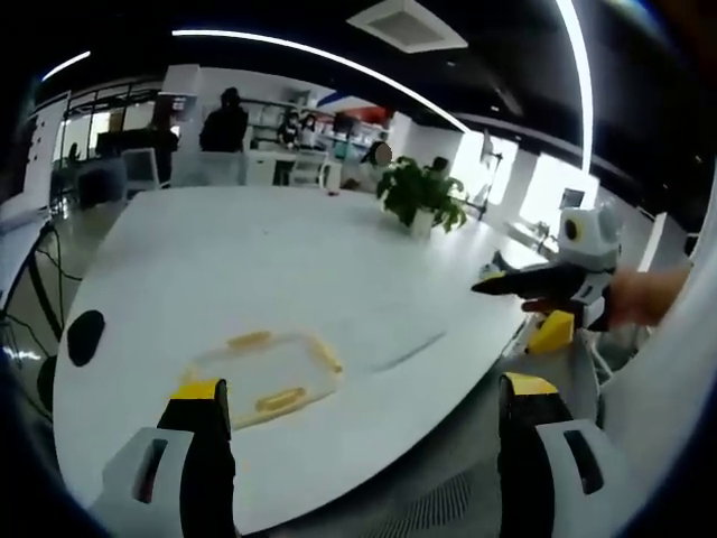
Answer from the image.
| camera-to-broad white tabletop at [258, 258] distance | 0.49 metres |
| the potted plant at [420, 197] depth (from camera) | 0.84 metres |
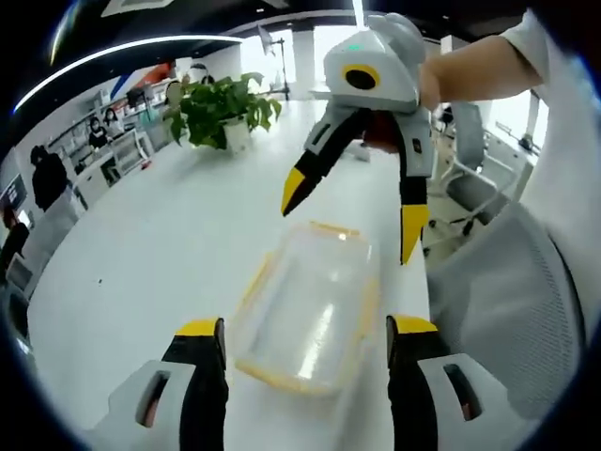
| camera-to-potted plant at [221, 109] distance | 0.48 metres |
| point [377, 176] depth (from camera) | 0.47 metres |
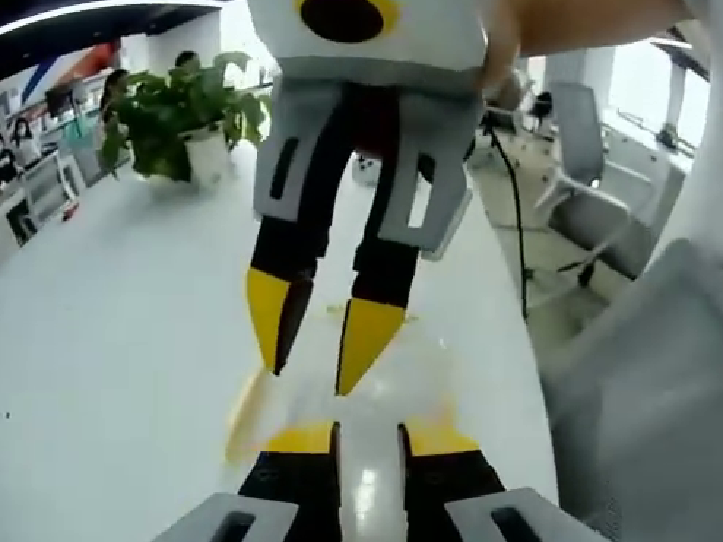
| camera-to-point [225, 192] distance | 0.55 metres |
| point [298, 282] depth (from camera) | 0.13 metres |
